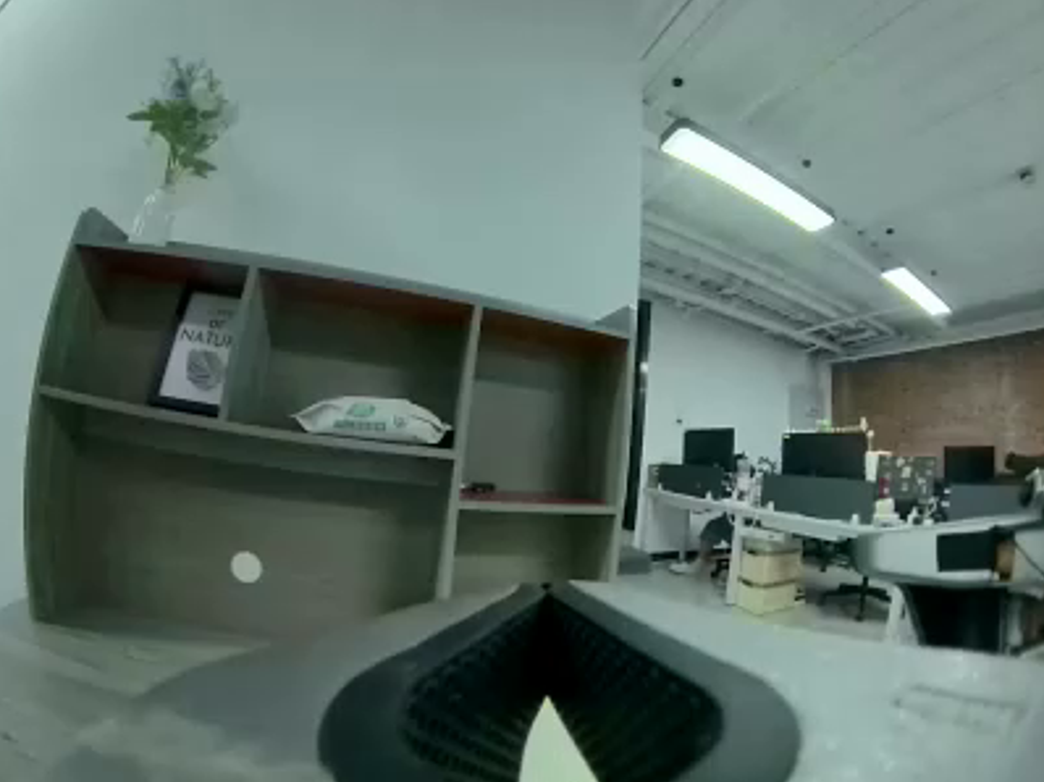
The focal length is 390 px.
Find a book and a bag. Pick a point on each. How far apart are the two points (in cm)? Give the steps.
Book: at (200, 352), depth: about 49.2 cm
Bag: at (368, 418), depth: about 49.5 cm
Offset in the image plane: about 30.0 cm
Depth offset = 49.5 - 49.2 = 0.3 cm
Distance = sqrt(offset in the image plane^2 + depth offset^2) = sqrt(30.0^2 + 0.3^2) = 30.0 cm
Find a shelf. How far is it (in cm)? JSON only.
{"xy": [316, 547], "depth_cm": 54.6}
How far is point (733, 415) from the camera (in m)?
4.154
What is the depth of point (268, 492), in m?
0.530
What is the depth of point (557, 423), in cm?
70.7
